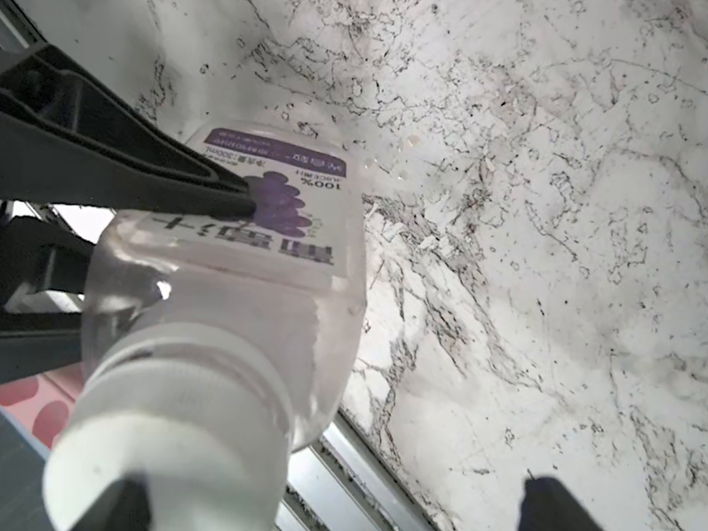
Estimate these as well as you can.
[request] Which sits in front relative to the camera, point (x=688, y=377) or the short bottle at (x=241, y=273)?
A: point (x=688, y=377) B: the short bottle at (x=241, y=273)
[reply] B
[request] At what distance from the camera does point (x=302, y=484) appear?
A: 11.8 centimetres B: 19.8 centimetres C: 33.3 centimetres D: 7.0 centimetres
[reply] C
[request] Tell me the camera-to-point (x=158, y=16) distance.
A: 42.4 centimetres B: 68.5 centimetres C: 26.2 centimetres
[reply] C
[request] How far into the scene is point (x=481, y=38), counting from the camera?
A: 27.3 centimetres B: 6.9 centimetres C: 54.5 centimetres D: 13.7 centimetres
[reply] A
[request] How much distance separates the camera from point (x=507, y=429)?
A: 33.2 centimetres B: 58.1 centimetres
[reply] A
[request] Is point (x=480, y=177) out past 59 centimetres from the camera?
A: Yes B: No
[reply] B
